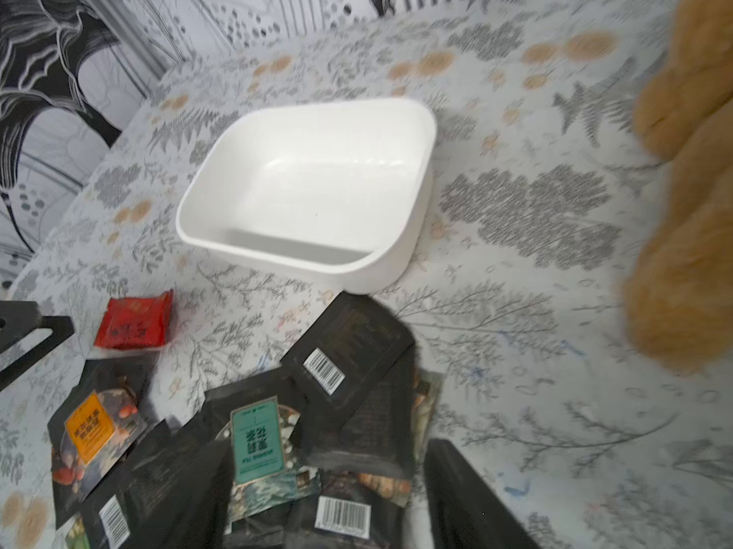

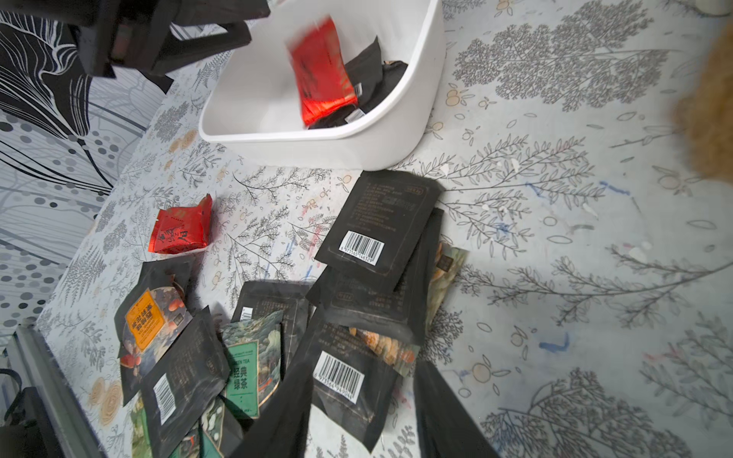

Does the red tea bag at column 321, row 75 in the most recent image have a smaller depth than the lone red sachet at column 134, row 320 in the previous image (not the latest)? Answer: yes
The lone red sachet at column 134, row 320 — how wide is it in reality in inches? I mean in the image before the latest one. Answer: approximately 2.3 inches
